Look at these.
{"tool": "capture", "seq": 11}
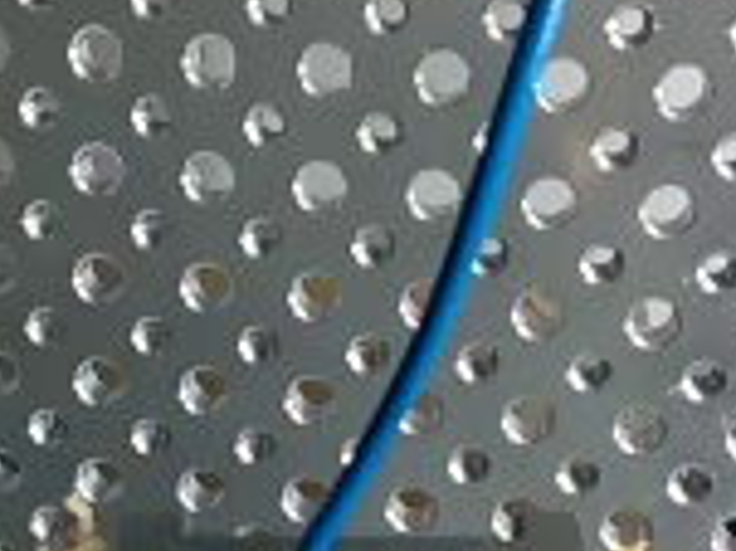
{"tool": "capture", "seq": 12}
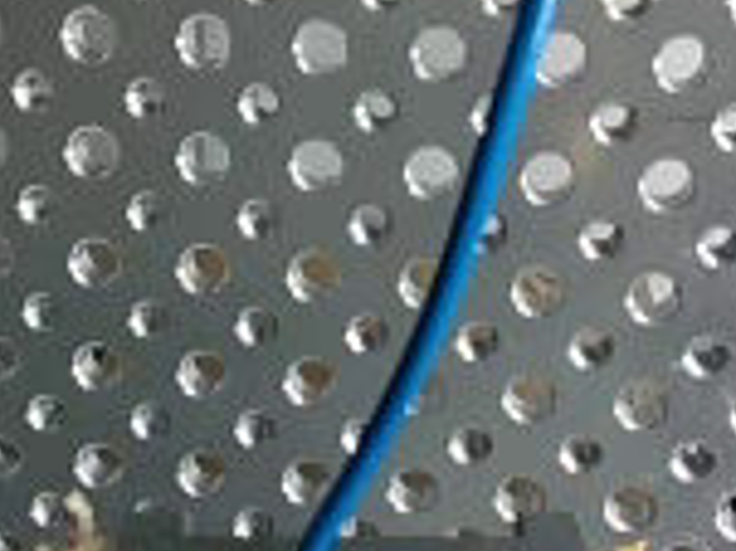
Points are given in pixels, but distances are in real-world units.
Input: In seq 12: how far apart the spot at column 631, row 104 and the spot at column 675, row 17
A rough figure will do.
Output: 15 millimetres
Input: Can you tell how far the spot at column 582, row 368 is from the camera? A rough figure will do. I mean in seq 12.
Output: 262 millimetres
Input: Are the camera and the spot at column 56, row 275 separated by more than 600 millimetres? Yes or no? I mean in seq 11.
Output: No
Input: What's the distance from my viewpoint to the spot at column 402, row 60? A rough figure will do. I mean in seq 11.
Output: 251 millimetres
